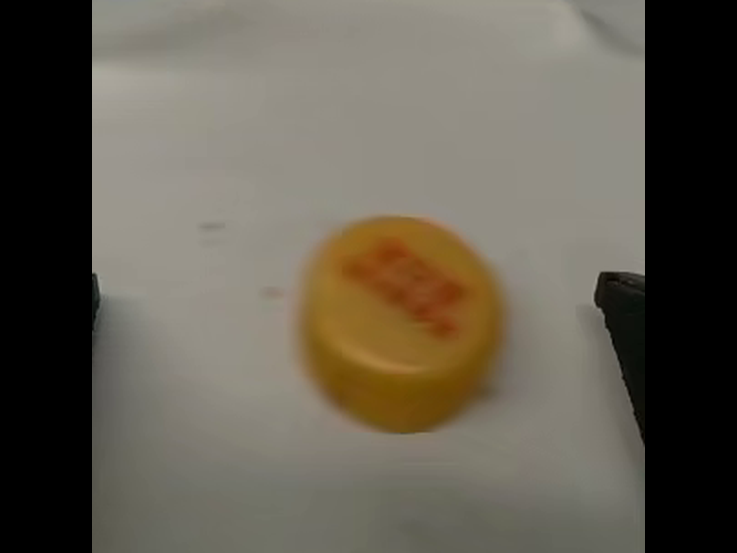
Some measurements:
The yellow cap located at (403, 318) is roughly 0.026 meters across.
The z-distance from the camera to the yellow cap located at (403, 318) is 0.091 meters.
